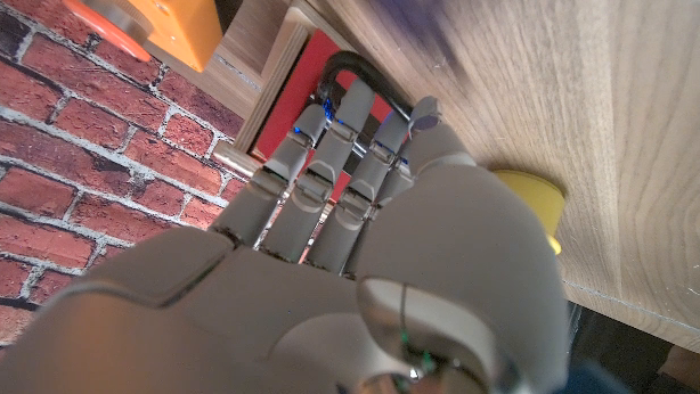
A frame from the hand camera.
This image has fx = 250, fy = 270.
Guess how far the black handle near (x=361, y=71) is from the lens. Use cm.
Around 13.1 centimeters

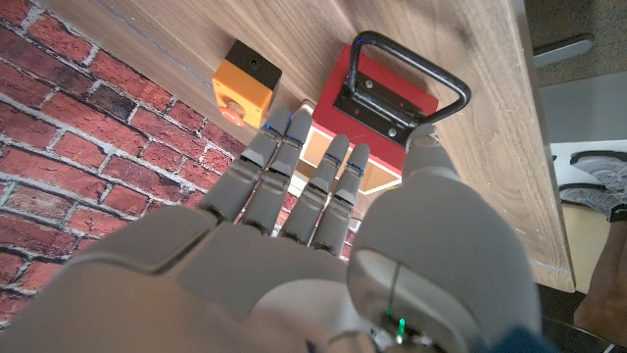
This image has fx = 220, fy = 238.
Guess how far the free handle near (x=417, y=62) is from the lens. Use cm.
Around 15.0 centimeters

